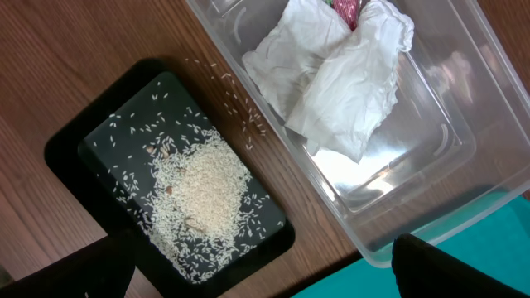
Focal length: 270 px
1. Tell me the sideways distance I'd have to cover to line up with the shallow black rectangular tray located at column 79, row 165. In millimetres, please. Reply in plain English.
Maybe 239 mm left.
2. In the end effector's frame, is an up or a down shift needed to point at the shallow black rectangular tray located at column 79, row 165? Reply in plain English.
It's down in the gripper's frame.
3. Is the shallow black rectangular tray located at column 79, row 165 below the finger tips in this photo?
No.
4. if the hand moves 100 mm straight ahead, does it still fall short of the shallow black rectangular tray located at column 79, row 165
Yes.
